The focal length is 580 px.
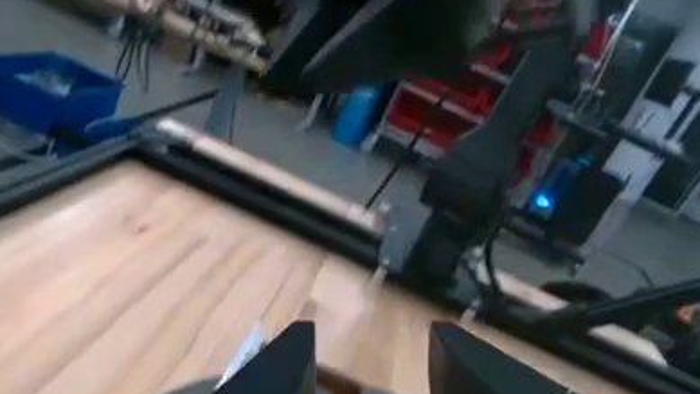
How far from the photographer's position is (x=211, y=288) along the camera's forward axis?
48.7 centimetres

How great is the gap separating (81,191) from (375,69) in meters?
0.397

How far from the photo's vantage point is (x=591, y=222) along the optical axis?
393.1cm

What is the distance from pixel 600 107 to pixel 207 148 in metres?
3.856

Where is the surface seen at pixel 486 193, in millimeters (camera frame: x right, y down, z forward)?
(137, -2, 598)

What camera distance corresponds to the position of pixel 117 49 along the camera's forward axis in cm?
383.4

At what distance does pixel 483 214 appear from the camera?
0.611 meters

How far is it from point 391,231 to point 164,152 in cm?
28.3

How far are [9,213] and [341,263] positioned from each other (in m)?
0.326

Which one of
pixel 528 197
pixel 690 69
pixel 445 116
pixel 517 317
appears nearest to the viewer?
pixel 517 317

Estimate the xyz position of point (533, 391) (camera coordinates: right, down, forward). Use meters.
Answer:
(0.023, 0.025, 0.074)

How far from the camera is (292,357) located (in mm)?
86

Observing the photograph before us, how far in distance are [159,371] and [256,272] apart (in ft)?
0.595

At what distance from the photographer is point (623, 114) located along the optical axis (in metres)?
3.970

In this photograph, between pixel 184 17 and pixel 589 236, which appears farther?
pixel 589 236

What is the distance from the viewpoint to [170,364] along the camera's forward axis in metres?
0.382

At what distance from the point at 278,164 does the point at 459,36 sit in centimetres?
328.8

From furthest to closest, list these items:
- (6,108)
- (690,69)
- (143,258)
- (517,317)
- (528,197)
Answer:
(528,197) > (690,69) > (6,108) > (517,317) > (143,258)

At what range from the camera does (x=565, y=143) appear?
4047 mm

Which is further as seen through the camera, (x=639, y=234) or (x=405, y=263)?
(x=639, y=234)

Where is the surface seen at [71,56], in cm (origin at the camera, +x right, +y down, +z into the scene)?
(-158.0, -79.1, 328.8)

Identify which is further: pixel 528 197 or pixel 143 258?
pixel 528 197

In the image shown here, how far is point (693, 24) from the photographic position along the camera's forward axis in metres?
4.380
